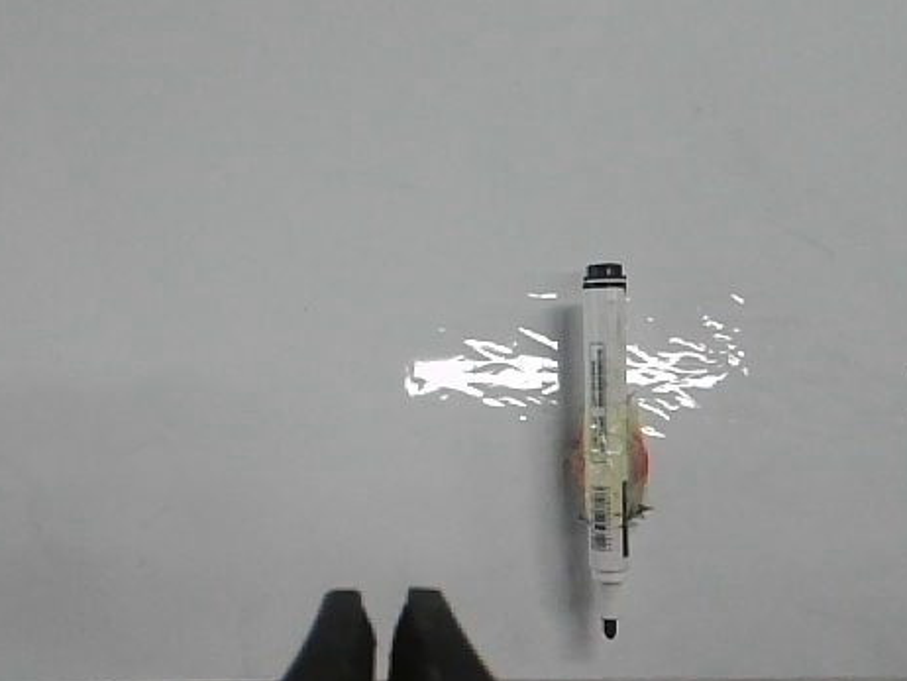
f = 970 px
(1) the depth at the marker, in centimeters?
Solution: about 34.5cm
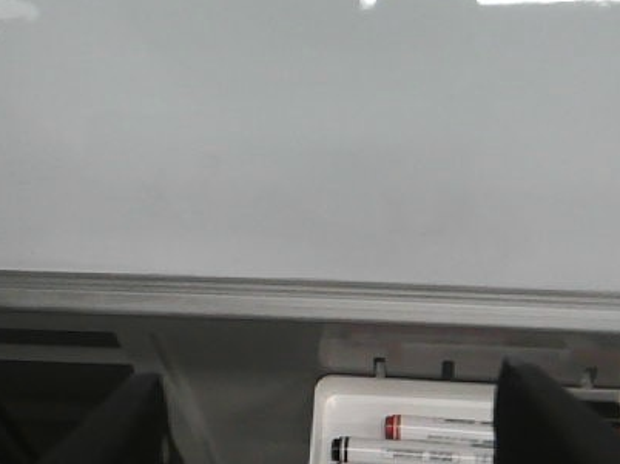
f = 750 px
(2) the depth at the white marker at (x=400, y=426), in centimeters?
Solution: about 43.7cm
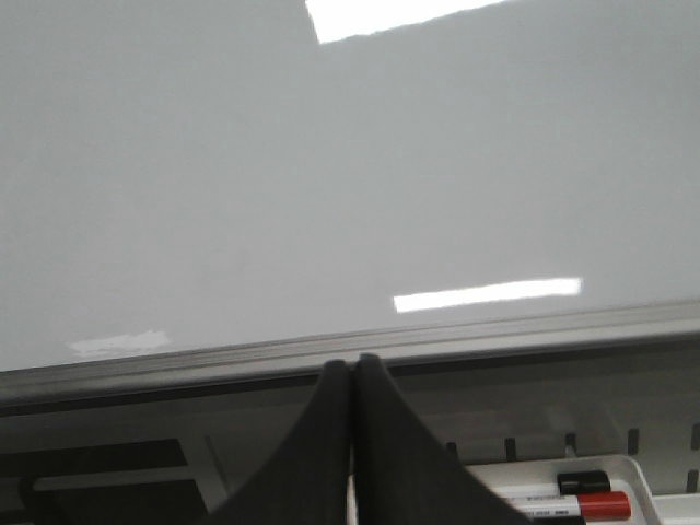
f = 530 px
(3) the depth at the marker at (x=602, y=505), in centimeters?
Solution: about 34.2cm
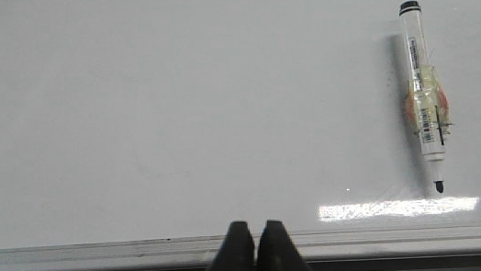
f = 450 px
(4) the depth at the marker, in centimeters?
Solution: about 30.9cm
